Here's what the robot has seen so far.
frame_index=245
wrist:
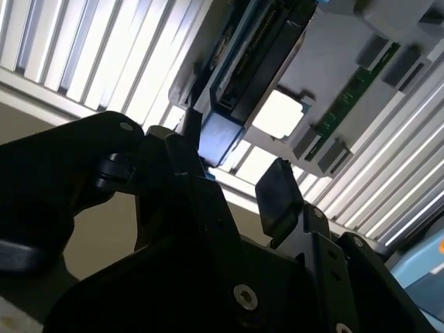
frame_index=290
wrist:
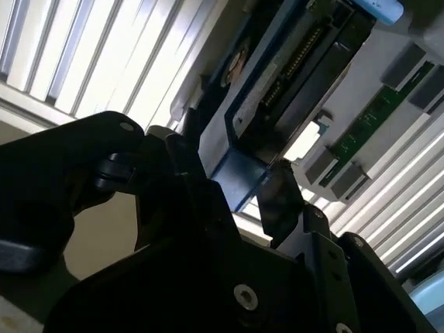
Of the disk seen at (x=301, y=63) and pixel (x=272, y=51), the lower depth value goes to the disk seen at (x=301, y=63).
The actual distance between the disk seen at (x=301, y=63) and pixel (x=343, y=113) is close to 18.6 cm.
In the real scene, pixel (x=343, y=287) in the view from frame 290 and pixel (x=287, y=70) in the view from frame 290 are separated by 7.5 cm, point to point.
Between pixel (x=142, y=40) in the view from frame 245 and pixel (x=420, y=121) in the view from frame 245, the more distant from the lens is pixel (x=420, y=121) in the view from frame 245.
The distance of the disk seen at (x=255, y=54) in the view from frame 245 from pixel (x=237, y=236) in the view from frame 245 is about 9.6 cm.
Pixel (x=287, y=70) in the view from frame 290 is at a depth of 11.2 cm.
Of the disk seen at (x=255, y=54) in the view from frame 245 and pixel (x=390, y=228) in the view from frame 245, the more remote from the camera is pixel (x=390, y=228) in the view from frame 245.
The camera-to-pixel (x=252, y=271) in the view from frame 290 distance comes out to 7.3 cm.
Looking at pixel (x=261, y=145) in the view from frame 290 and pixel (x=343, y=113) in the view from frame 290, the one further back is pixel (x=343, y=113) in the view from frame 290.
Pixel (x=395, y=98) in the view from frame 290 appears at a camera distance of 24.9 cm.
